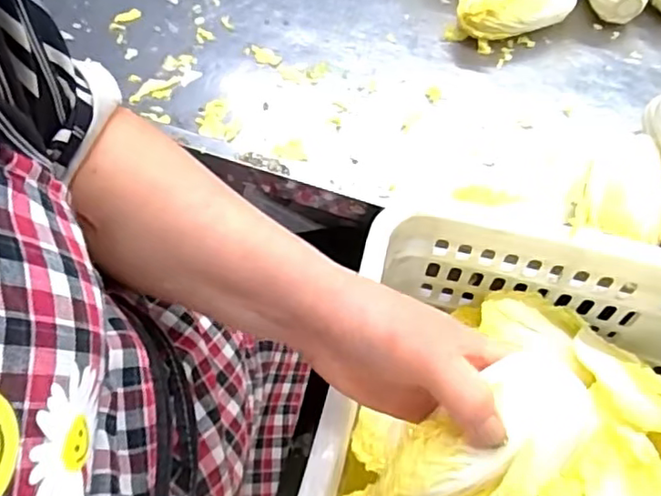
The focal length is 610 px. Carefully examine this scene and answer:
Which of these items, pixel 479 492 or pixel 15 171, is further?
pixel 479 492

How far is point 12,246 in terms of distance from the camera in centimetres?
20.6

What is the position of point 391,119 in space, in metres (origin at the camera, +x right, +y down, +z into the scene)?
(0.066, -0.138, 0.646)

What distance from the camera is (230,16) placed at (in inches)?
28.06

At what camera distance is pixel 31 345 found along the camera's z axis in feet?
0.67

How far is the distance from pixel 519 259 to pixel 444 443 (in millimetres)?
246

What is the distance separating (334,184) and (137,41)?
302 mm

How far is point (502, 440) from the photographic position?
288mm

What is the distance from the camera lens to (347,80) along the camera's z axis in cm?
67.0

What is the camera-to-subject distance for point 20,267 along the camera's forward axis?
0.21 metres

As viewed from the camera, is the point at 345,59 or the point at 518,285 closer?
the point at 518,285

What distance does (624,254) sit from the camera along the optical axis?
469mm

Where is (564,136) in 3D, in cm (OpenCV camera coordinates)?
(25.4, -12.0, 64.5)

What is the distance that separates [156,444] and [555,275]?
1.162ft

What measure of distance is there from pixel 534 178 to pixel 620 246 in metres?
0.16

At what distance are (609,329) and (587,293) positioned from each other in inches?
2.35

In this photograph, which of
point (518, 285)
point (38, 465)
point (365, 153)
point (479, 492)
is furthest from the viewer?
point (365, 153)

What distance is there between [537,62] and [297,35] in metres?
0.28

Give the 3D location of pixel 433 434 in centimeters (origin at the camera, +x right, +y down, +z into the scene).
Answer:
(5.1, 9.1, 30.7)

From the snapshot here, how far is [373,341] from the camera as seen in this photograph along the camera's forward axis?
306 mm

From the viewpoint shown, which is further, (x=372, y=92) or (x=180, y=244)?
(x=372, y=92)

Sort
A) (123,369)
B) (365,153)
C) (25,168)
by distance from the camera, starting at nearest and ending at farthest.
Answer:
(25,168)
(123,369)
(365,153)

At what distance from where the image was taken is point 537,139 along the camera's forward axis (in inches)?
25.35
